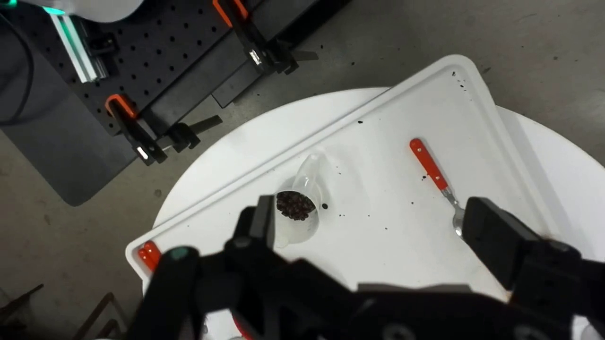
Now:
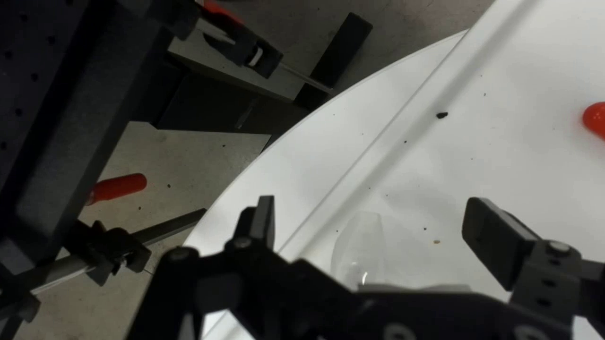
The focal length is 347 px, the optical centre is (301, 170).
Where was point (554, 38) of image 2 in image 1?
[413, 106]
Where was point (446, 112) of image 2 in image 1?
[362, 121]
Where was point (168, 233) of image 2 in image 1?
[203, 130]
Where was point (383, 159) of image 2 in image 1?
[329, 135]
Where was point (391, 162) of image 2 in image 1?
[332, 135]
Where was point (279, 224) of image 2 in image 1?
[272, 146]
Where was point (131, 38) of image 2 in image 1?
[237, 54]
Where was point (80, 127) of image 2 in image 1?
[199, 83]
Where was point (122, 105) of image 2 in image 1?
[223, 80]
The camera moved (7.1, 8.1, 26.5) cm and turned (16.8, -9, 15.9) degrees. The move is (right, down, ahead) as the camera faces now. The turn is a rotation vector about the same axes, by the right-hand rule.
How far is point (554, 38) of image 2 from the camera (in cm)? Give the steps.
In image 1: (413, 106)
Lens distortion: small
Without the rotation = (413, 106) rotated by (-16.8, 9, -15.9) degrees = (464, 170)
Parallax in y = 170 - 38 = 132 px
Pixels from centre = 170 - 170 = 0 px
Depth = (focal length * move down - pixels from centre * move ahead) / parallax = (347 * 8.1 - 0 * 26.5) / 132 = (2810.7 - 0) / 132 = 2810.7 / 132 = 21.3 cm
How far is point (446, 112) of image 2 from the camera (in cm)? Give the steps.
In image 1: (362, 121)
Lens distortion: small
Without the rotation = (362, 121) rotated by (-16.8, 9, -15.9) degrees = (417, 199)
Parallax in y = 199 - 112 = 87 px
Pixels from centre = 199 - 170 = 29 px
Depth = (focal length * move down - pixels from centre * move ahead) / parallax = (347 * 8.1 - 29 * 26.5) / 87 = (2810.7 - 768.5) / 87 = 2042.2 / 87 = 23.5 cm
